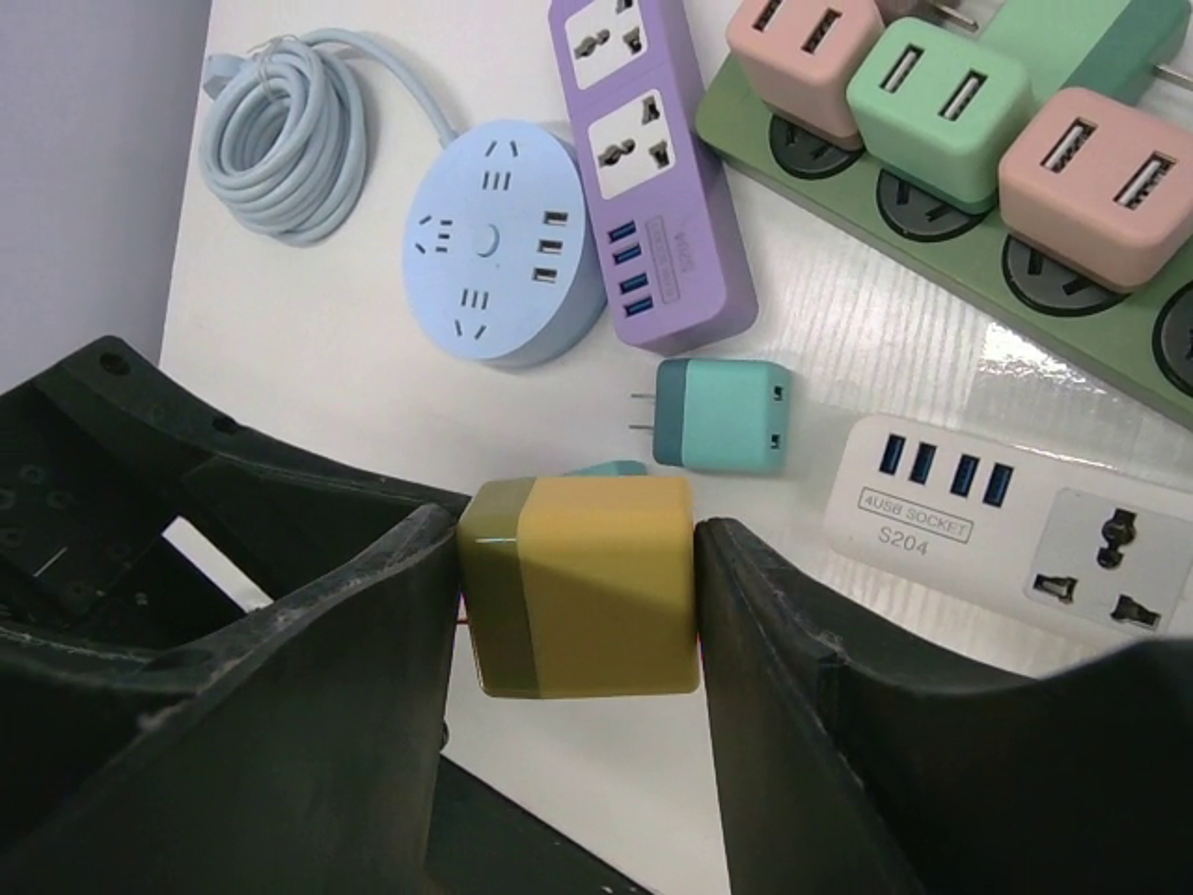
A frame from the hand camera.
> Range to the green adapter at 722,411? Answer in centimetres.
About 26.8 cm
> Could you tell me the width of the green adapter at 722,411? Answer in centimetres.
About 4.9 cm
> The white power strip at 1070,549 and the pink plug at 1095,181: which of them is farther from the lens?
The white power strip
